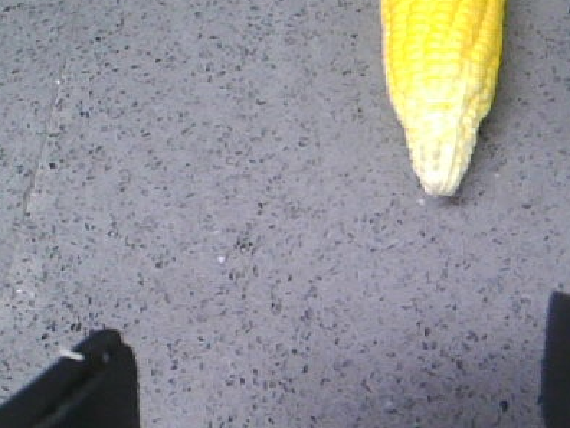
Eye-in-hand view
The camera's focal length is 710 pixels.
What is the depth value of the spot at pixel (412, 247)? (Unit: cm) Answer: 25.6
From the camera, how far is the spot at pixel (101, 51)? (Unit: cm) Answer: 30.4
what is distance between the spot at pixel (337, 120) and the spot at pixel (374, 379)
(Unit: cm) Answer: 10.2
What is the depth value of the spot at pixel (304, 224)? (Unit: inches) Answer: 10.4
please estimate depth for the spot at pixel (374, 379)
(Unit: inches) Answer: 9.4
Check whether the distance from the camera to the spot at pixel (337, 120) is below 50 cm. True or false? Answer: true
